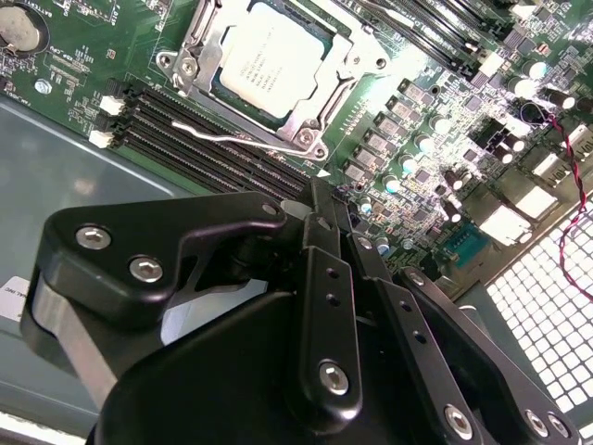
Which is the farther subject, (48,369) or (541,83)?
(48,369)

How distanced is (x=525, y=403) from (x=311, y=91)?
0.155m

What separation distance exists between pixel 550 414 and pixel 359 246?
0.065m

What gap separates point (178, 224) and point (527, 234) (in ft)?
0.620

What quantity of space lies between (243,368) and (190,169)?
6.58 inches

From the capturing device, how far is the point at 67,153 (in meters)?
0.204

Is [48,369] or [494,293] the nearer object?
[494,293]

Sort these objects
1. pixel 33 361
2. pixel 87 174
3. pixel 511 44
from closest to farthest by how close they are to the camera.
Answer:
pixel 511 44 → pixel 87 174 → pixel 33 361

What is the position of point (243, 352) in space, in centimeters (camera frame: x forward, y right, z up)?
(6.9, -1.0, -2.5)

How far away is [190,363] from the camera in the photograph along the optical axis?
0.062 m

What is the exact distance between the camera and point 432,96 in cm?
19.1

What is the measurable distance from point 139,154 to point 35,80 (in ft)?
0.207

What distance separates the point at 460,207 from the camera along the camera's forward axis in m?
0.222

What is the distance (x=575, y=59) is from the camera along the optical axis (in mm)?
180

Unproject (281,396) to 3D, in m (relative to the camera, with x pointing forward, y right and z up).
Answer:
(0.064, -0.002, -0.031)

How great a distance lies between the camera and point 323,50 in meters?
0.175

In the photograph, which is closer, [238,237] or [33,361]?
[238,237]

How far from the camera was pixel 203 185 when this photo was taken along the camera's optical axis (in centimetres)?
22.0

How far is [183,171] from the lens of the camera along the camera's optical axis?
0.704ft

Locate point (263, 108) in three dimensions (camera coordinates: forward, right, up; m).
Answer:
(0.190, -0.016, 0.058)

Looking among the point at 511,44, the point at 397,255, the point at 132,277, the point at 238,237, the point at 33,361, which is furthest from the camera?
the point at 33,361

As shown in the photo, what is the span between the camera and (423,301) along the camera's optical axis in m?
0.108

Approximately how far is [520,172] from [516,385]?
5.90 inches
